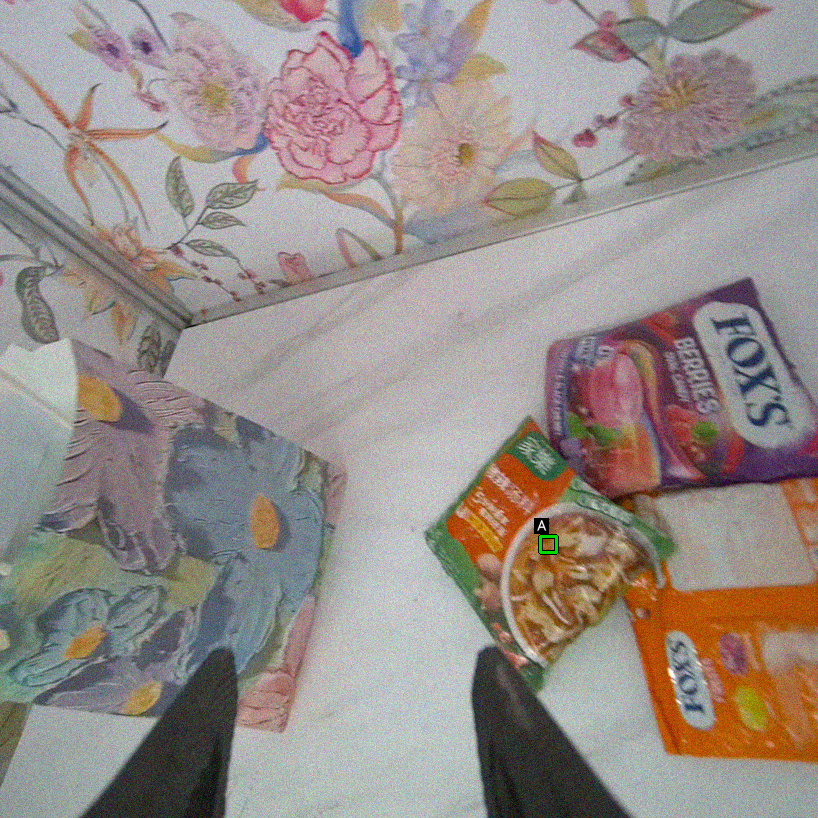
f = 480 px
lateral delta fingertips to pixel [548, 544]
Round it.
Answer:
Probably 0.13m right.
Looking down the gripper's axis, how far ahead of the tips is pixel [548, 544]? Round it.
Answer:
Around 0.18m to go.
